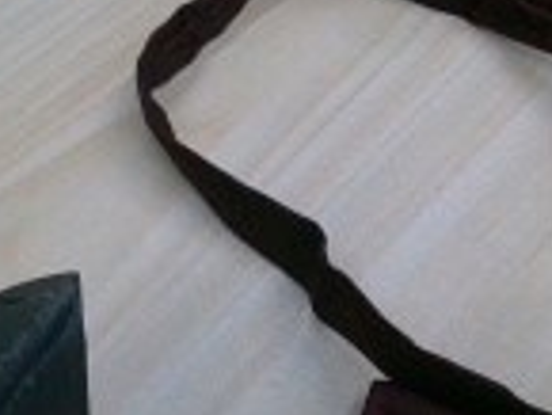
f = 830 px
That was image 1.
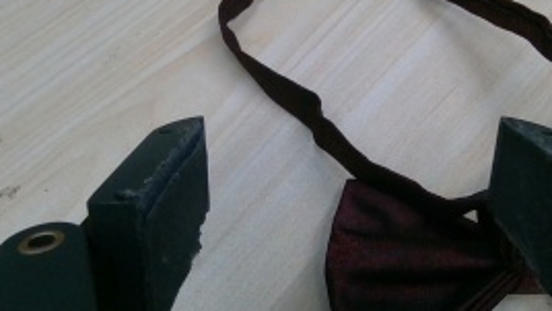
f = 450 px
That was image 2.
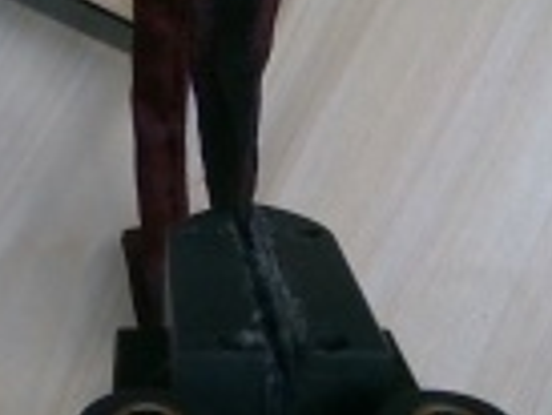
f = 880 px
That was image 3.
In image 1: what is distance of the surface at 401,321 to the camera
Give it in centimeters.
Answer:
15.9 cm
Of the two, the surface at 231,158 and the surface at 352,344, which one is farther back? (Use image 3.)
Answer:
The surface at 231,158
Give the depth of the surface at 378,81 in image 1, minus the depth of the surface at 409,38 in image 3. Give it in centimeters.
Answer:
-10.5 cm
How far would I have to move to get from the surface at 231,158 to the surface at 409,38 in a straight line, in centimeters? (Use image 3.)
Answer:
17.9 cm
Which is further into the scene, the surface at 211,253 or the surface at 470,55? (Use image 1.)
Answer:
The surface at 470,55
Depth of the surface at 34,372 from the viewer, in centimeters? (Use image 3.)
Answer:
26.7 cm
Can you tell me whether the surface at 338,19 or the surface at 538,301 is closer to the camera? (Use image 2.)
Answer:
The surface at 538,301
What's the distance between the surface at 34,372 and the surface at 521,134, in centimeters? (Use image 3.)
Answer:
17.7 cm
